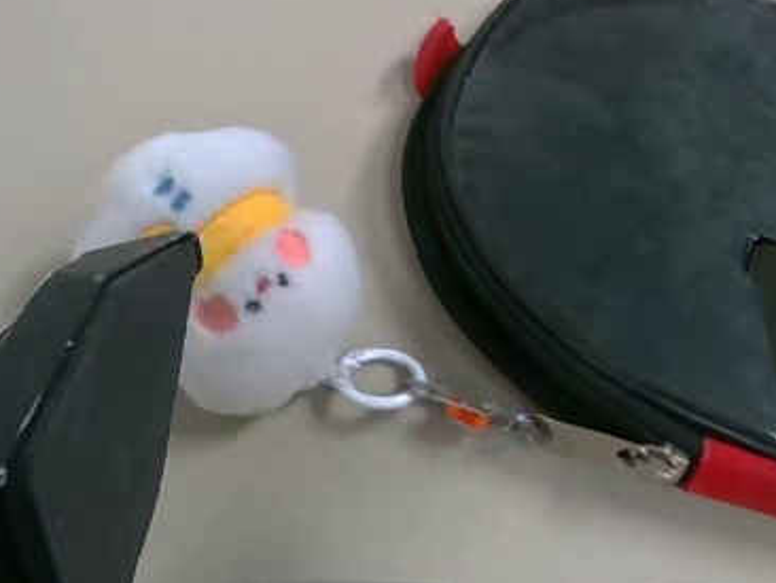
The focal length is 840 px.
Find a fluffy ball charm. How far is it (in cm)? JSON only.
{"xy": [276, 287], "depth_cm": 17.2}
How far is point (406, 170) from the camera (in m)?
0.234
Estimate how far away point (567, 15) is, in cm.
25.7
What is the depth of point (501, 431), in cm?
19.3
